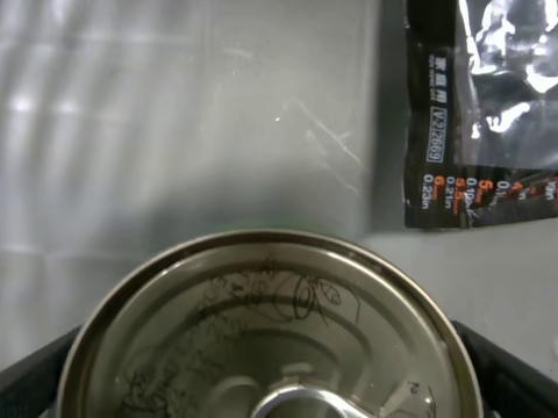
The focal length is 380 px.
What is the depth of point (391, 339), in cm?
6.7
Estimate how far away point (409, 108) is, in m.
0.080
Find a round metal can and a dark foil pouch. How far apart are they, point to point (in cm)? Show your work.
Round metal can: at (271, 325), depth: about 6.7 cm
Dark foil pouch: at (528, 105), depth: about 8.3 cm
Gap in the image plane: about 7.2 cm
Depth gap = 8.3 - 6.7 = 1.6 cm
Distance = sqrt(gap in the image plane^2 + depth gap^2) = sqrt(7.2^2 + 1.6^2) = 7.4 cm
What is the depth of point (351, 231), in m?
0.097
